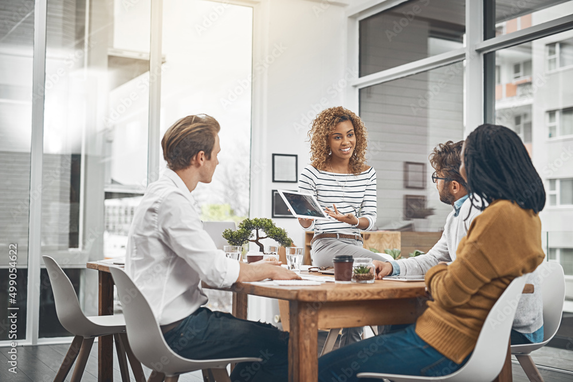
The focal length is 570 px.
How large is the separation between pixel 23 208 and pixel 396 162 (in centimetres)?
341

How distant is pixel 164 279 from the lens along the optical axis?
192cm

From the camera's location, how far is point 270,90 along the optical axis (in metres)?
5.64

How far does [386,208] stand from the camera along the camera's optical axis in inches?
223

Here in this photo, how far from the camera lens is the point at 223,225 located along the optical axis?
11.3 ft

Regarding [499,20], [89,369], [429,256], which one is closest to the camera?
[429,256]

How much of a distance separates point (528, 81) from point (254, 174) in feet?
8.66

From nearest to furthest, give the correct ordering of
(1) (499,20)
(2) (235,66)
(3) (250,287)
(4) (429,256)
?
(3) (250,287), (4) (429,256), (1) (499,20), (2) (235,66)

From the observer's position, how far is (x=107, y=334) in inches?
102

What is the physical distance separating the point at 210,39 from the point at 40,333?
10.1ft

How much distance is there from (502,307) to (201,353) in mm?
951

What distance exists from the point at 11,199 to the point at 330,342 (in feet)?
10.3

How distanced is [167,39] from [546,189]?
11.7ft

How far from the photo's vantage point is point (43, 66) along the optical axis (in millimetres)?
4844

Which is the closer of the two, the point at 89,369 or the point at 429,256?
the point at 429,256

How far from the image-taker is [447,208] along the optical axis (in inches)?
196

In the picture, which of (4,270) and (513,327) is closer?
(513,327)

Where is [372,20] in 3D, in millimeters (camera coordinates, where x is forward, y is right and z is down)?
(5973, 906, -1787)

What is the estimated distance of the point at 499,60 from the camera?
448cm

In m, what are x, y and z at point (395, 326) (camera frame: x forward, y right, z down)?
(2.34, 0.45, 0.56)

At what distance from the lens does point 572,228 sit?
13.1 ft

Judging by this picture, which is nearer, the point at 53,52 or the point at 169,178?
the point at 169,178

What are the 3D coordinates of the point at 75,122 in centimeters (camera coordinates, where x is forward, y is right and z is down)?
(498, -185, -60)
